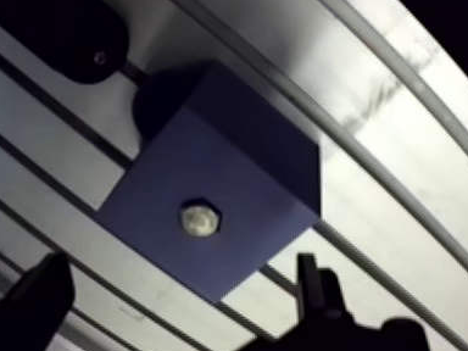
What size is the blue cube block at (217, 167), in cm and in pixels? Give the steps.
True size ≈ 9.7 cm
Edge pixels: (147, 257), (268, 104)
Apparent size = sqrt((268 - 147)^2 + (257 - 104)^2) = 195 px
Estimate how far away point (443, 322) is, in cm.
33.1
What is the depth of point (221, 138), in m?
0.183
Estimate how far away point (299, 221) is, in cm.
20.0
